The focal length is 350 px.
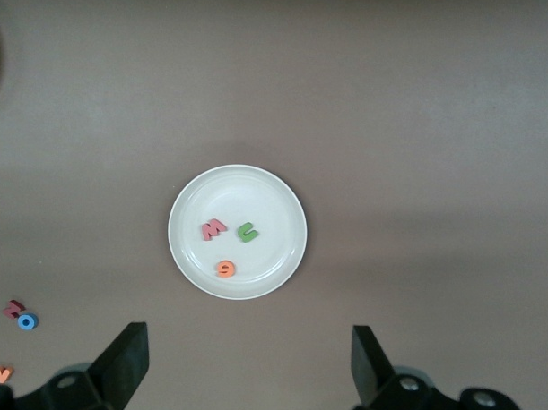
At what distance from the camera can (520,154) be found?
50.5cm

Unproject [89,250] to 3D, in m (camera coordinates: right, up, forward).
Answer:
(-0.281, -0.069, 0.526)

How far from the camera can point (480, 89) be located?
0.492 m

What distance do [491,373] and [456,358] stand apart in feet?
0.212

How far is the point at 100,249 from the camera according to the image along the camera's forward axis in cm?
52.6

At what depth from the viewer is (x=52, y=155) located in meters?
0.506

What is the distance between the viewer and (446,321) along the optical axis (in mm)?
541

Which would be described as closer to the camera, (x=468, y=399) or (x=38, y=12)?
(x=468, y=399)

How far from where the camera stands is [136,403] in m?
0.563

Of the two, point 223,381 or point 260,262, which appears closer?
point 260,262

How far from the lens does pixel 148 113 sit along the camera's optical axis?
0.497 m

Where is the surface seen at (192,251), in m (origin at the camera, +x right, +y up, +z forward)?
(-0.121, -0.069, 0.516)

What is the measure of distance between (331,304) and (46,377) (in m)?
0.474

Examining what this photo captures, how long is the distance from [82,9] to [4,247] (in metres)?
0.369

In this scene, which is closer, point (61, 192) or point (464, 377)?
point (61, 192)

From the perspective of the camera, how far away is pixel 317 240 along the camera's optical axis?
0.523 metres

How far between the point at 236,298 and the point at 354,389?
0.250 m

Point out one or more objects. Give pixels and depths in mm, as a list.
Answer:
- beige plate [274, 192]: 502 mm
